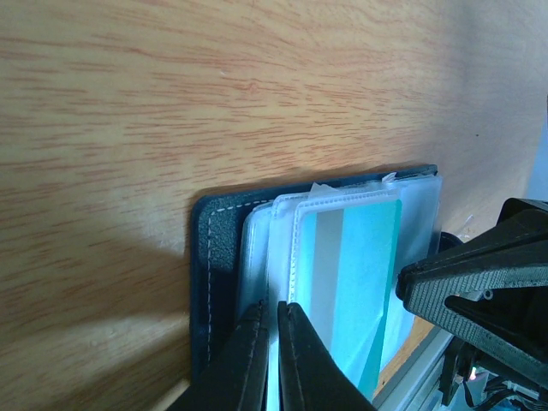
Q: Looking at this photo, what's the depth of point (227,267)?
A: Around 8.6 cm.
Q: What's the camera's distance to point (303,116)?
A: Around 10.0 cm.
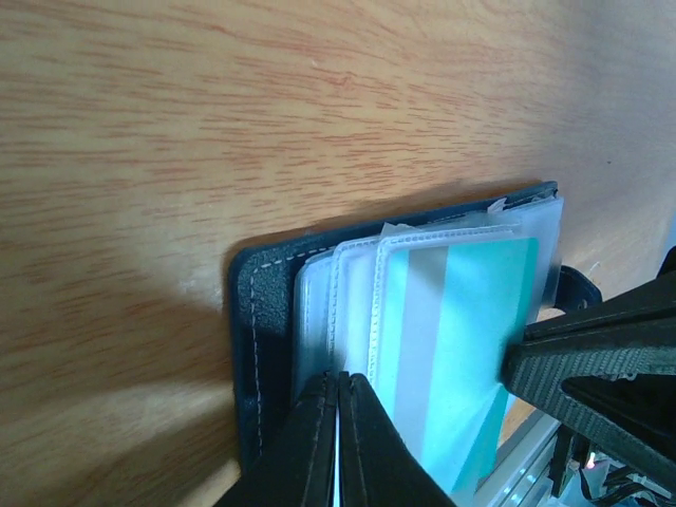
Q: Looking at this photo, what's the depth of point (151,227)?
A: Around 6.5 cm.
Q: What's the camera's distance to point (262,362)?
A: Around 8.4 cm.
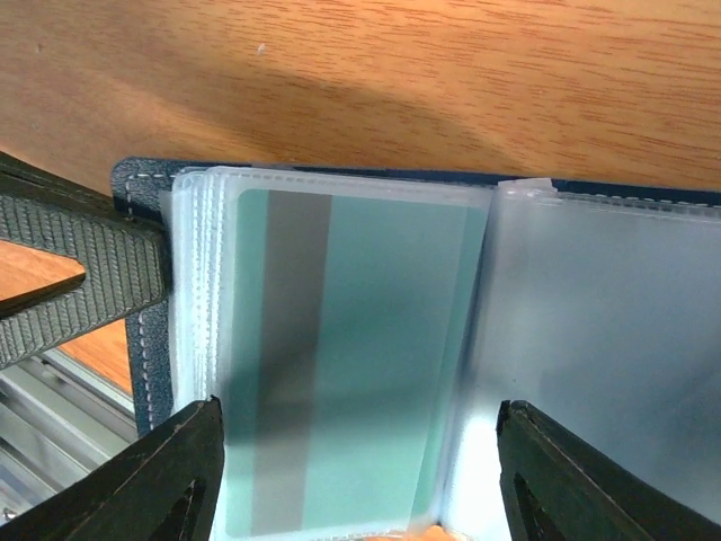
Q: Looking at this photo, what's the depth of point (249,524)?
A: Around 10.2 cm.
Q: What's the camera's distance to point (61,330)?
A: Around 8.7 cm.
